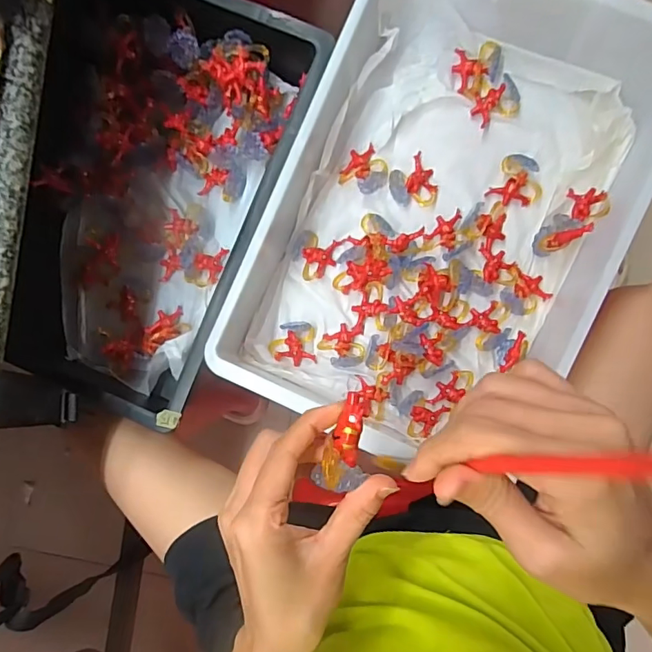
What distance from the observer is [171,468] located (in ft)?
1.825

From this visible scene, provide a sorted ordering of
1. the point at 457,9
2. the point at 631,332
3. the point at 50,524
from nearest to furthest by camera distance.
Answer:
1. the point at 631,332
2. the point at 457,9
3. the point at 50,524

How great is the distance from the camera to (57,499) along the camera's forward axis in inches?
45.07

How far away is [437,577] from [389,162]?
1.561ft

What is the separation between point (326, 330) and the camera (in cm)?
61.3

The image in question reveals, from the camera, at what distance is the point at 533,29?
611 millimetres

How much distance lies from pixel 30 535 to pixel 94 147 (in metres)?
0.946

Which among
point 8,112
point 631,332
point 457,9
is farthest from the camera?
point 457,9

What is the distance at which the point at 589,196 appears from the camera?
0.601 m

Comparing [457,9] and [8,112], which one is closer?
[8,112]

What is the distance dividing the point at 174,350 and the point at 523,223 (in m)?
0.434

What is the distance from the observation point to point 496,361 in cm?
59.1

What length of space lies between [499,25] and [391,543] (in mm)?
580

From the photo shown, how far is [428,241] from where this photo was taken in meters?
0.621

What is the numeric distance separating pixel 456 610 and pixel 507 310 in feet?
1.172

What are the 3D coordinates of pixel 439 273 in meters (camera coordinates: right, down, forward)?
(0.132, -0.055, 0.602)

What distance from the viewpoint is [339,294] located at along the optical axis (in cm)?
62.0

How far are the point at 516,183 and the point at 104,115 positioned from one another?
1.580 feet

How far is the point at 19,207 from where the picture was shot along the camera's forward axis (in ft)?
1.327

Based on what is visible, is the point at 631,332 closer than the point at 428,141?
Yes

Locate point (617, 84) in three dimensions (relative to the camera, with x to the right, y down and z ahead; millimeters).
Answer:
(323, -260, 612)

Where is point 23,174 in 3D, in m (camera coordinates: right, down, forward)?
(-0.236, -0.113, 0.409)

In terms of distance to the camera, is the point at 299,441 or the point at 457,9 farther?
the point at 457,9
